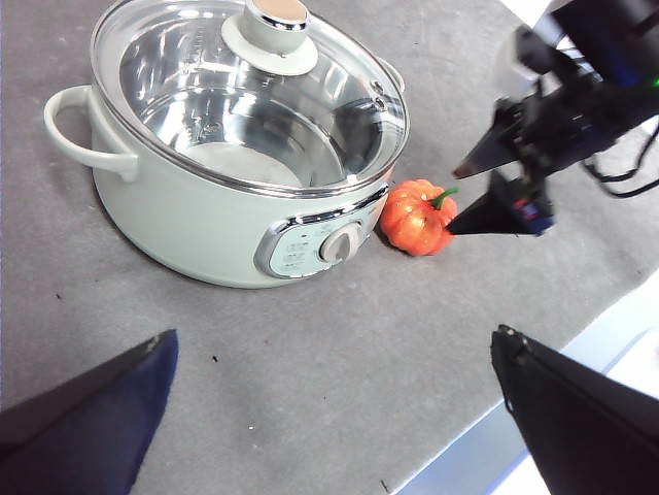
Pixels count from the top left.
required jaw opening for the knob at (342, 244) = 0.039 m
the lid z-depth = 0.486 m
nearer of the knob at (342, 244) and the orange pumpkin = The knob
